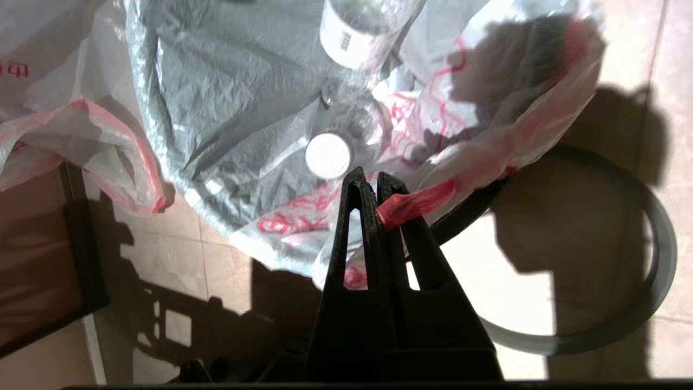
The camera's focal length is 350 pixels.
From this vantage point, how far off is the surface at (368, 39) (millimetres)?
259 millimetres.

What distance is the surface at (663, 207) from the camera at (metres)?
0.365 metres.

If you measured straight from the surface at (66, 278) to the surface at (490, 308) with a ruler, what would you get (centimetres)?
79.5 centimetres.

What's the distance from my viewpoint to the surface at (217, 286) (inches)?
25.1 inches.

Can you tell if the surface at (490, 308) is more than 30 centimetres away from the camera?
Yes.

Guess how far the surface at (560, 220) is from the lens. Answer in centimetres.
40.8 centimetres.

